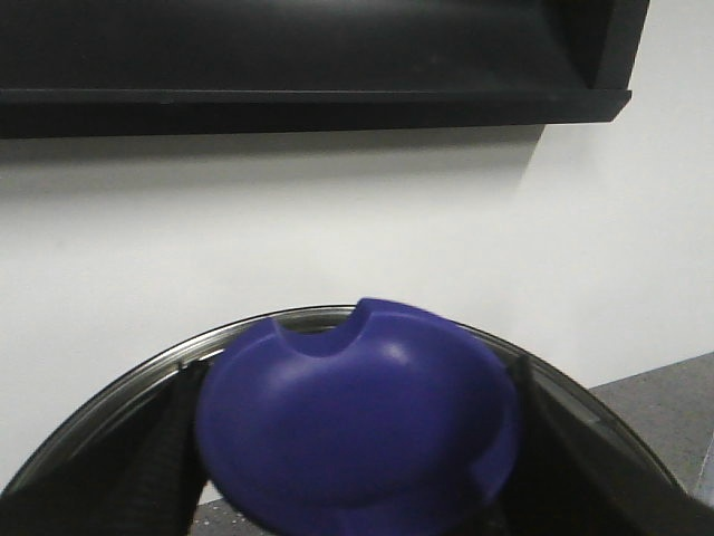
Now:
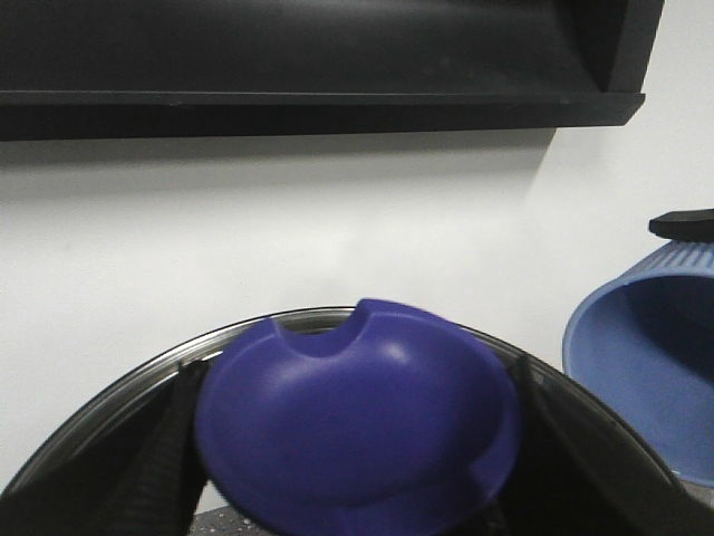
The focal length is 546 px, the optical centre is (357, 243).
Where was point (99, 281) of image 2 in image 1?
[92, 280]
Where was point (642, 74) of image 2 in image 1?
[628, 71]
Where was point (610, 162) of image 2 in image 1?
[598, 158]
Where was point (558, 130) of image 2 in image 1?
[546, 126]
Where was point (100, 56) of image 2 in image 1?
[92, 54]
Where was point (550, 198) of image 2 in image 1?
[539, 194]
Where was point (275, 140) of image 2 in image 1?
[266, 137]
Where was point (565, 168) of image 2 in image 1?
[554, 164]
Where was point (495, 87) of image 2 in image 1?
[485, 84]
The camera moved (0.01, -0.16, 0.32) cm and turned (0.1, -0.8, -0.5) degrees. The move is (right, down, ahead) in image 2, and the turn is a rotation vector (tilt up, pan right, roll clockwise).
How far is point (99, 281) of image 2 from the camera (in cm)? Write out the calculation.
In image 1: (92, 280)
Lens distortion: small
Without the rotation = (92, 280) rotated by (-0.1, 0.8, 0.5) degrees = (101, 278)
Parallax in y = 278 − 281 = -3 px, too small to triangulate
Depth by eye ≈ 35.3 cm
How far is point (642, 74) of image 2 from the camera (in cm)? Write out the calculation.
In image 1: (628, 71)
Lens distortion: small
Without the rotation = (628, 71) rotated by (-0.1, 0.8, 0.5) degrees = (639, 73)
Parallax in x = 639 − 642 = -3 px, too small to triangulate
Depth by eye ≈ 39.7 cm
